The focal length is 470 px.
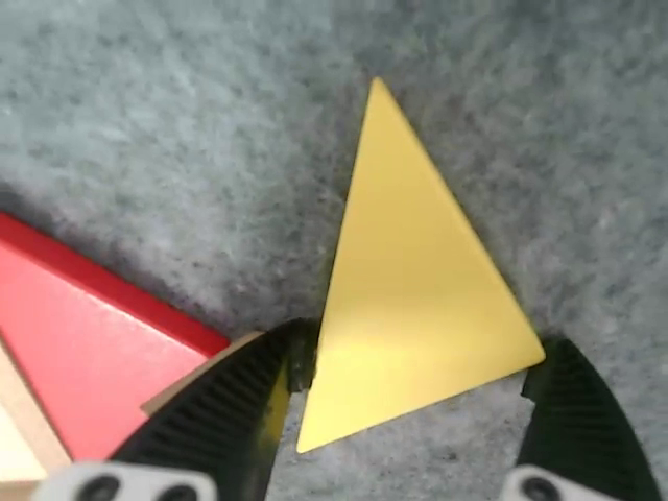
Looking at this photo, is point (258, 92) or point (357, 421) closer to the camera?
point (258, 92)

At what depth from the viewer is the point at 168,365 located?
0.376 ft

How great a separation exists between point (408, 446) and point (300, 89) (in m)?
0.10

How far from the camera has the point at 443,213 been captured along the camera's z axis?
0.09m

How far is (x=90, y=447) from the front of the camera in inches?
5.17

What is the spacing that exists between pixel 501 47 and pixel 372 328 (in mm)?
62

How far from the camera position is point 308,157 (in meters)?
0.10

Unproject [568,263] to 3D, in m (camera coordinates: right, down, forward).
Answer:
(0.051, 0.004, 0.102)

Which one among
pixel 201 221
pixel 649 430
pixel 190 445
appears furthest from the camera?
pixel 649 430

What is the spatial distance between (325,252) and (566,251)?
5.1cm

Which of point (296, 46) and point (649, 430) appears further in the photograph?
point (649, 430)

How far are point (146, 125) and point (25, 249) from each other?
3.9 centimetres

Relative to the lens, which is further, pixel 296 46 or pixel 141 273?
pixel 141 273

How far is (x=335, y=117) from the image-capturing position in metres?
0.09

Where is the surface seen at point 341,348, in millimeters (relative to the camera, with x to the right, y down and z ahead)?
(3, 24, 111)

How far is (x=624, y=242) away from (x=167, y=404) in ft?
0.32

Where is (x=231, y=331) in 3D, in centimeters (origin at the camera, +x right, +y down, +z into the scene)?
(-2.4, 2.2, 11.8)

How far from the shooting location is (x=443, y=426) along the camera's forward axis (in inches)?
5.03

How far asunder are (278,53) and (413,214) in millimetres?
39

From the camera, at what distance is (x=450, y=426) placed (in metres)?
0.13

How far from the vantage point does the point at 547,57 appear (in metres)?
0.08

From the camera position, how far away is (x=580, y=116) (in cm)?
8.7

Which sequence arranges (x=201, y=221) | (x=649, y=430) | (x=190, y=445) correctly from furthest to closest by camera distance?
1. (x=649, y=430)
2. (x=201, y=221)
3. (x=190, y=445)
